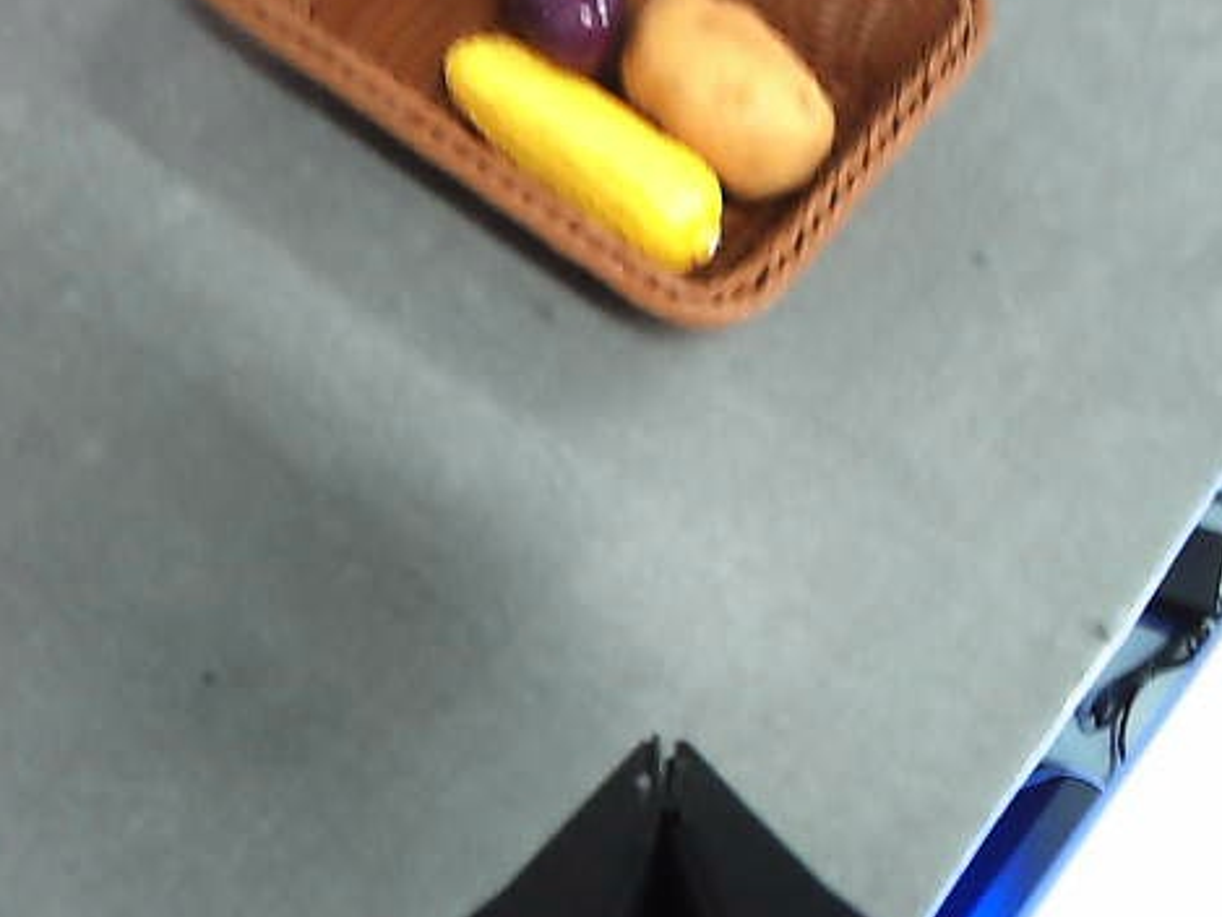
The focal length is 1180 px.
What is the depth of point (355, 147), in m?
0.515
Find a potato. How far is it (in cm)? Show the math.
Pixel: (710, 71)
Edge pixels: (642, 8), (817, 168)
Size in pixels = sqrt((817 - 642)^2 + (168 - 8)^2) = 237 px
Actual size: about 9.9 cm
Distance = focal length * actual size / size in pixels = 1180 * 9.9 / 237 = 49.3 cm
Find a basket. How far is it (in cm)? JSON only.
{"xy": [363, 1], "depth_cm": 53.6}
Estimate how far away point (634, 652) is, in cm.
44.0
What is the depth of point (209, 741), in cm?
43.0
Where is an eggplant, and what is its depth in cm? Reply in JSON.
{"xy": [566, 1], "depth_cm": 47.9}
